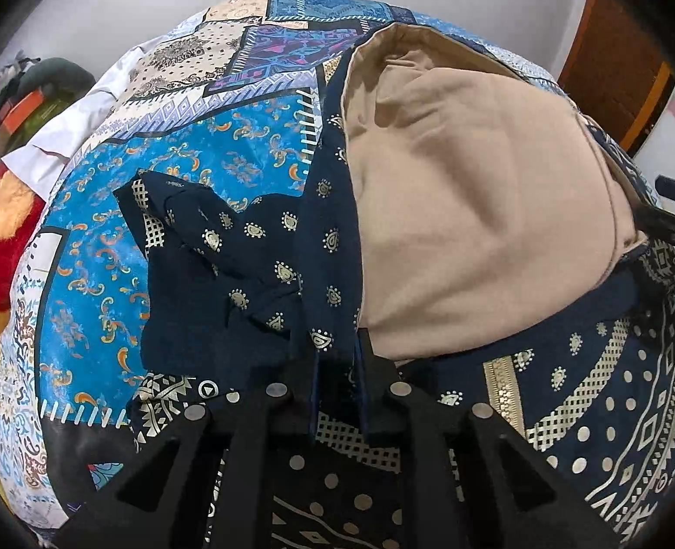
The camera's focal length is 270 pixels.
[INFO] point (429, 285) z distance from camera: 10 centimetres
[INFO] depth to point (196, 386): 12 centimetres
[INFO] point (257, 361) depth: 12 centimetres
